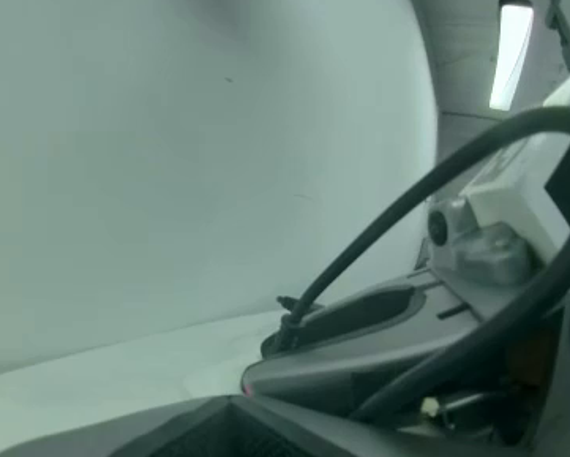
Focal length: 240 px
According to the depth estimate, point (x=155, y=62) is 16.6 cm from the camera.
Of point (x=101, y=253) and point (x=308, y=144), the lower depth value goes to point (x=101, y=253).
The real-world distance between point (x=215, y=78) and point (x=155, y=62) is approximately 6.0 cm.
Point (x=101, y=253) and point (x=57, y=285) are 4.6 cm apart.
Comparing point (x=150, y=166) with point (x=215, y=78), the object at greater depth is point (x=215, y=78).
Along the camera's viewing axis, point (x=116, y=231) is 16.5 cm out.
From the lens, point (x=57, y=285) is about 12.9 cm away.
